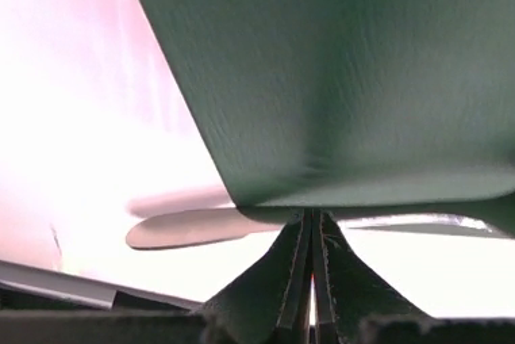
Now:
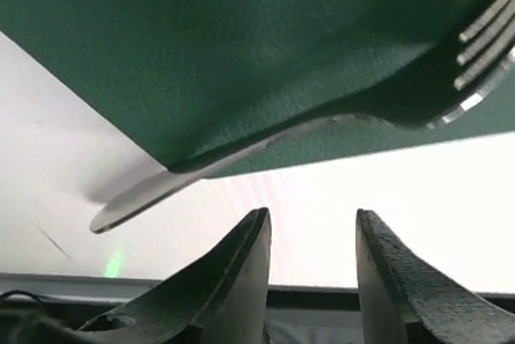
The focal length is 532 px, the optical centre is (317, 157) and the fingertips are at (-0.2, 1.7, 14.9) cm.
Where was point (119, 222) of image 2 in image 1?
[171, 247]
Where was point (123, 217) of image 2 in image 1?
[179, 244]
